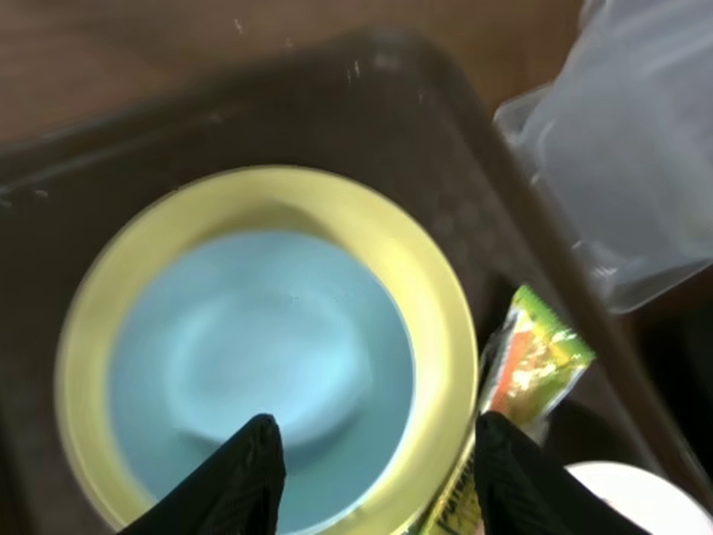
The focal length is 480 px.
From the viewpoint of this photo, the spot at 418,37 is 28.7 centimeters away.
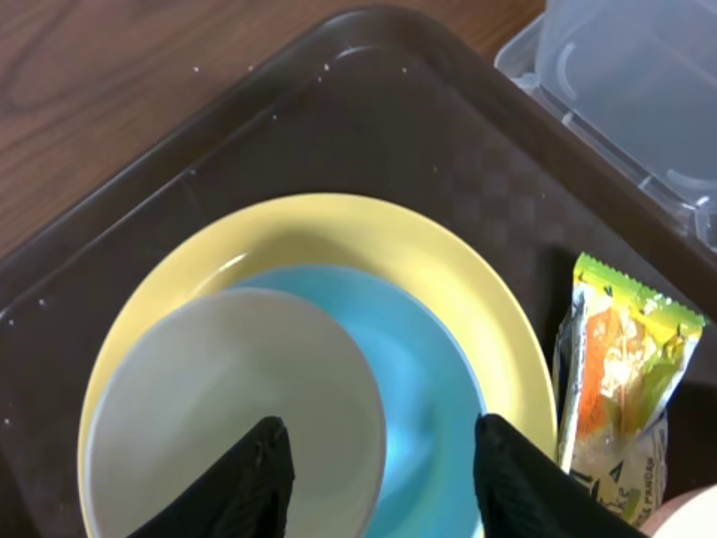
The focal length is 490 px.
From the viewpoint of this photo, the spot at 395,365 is 17.6 centimeters away.
